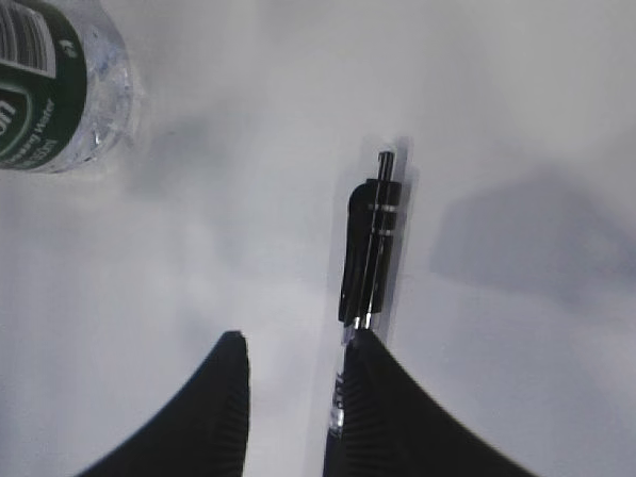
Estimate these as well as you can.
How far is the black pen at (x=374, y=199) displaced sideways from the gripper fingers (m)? The arm's lateral step to align the jaws with the black pen at (x=374, y=199) is 0.027 m to the right.
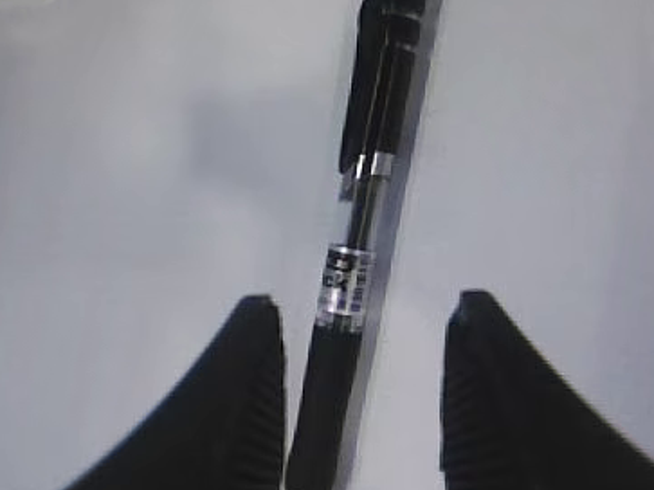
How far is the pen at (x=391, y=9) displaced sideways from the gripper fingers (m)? The arm's lateral step to align the jaws with the pen at (x=391, y=9) is 0.010 m to the right.
